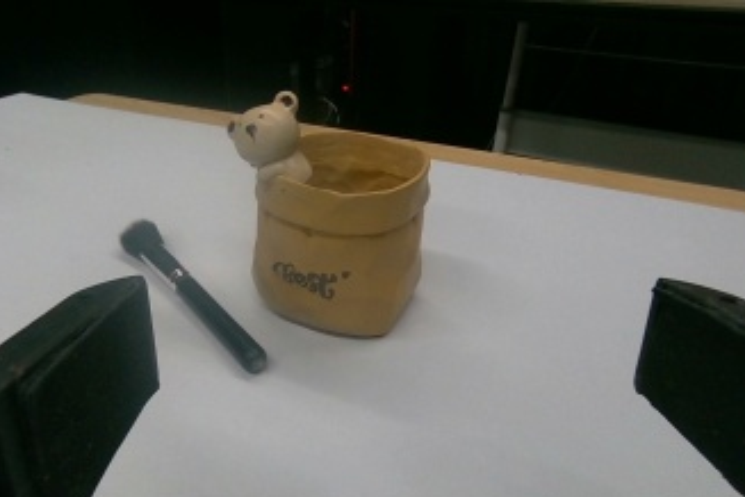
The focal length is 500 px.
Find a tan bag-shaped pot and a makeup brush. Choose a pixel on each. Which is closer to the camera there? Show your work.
Tan bag-shaped pot: at (338, 222), depth ~ 20.0 cm
Makeup brush: at (140, 240), depth ~ 28.9 cm
Depths: 20.0 < 28.9
Closer: tan bag-shaped pot
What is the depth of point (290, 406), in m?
0.205
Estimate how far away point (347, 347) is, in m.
0.234
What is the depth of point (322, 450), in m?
0.188
